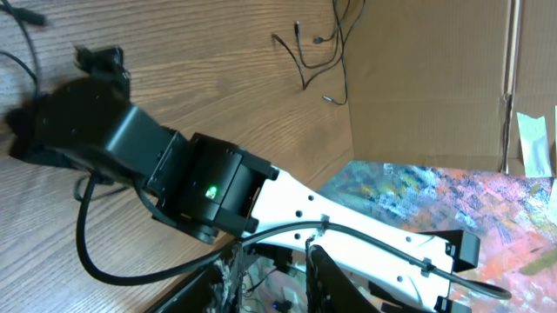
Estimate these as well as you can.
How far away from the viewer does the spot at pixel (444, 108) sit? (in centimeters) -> 80.6 cm
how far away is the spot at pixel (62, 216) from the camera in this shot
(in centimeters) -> 36.8 cm
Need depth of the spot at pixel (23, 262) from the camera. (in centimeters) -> 34.0 cm
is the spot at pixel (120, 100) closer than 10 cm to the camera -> no
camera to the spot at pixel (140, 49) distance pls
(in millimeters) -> 431 mm
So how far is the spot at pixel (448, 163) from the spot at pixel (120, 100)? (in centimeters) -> 91.6 cm
